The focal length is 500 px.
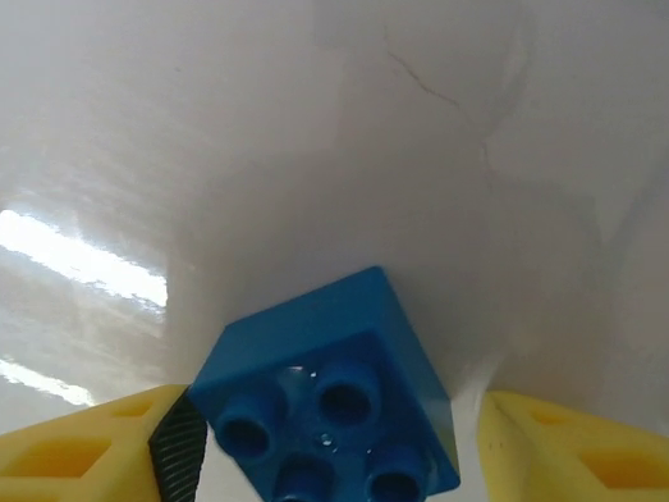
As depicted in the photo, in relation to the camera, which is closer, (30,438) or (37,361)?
(30,438)

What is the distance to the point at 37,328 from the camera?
0.322 feet

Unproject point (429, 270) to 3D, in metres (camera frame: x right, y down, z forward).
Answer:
(0.016, 0.003, 0.083)

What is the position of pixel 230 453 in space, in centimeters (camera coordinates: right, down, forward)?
(-1.5, 3.0, 7.6)

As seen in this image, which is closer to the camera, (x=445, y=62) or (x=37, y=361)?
(x=445, y=62)

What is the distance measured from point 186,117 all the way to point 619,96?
0.063 meters

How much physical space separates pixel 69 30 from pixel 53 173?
2.4 centimetres

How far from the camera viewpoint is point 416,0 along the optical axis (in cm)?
6.7

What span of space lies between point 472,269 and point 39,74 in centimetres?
7.6

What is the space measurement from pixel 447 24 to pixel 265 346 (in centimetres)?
5.3

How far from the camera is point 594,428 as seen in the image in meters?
0.075

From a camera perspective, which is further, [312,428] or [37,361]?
[37,361]

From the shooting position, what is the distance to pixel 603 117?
70 millimetres

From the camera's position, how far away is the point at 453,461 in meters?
0.079

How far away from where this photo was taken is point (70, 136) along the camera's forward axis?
0.265ft

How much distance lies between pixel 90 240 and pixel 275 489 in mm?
53

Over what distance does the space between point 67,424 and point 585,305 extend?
83 millimetres

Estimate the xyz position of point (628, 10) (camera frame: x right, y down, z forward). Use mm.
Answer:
(39, -31, 64)

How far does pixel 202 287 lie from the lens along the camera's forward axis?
3.52 inches

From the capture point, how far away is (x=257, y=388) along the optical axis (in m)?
0.075

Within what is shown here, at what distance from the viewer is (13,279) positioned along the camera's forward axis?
9.4cm
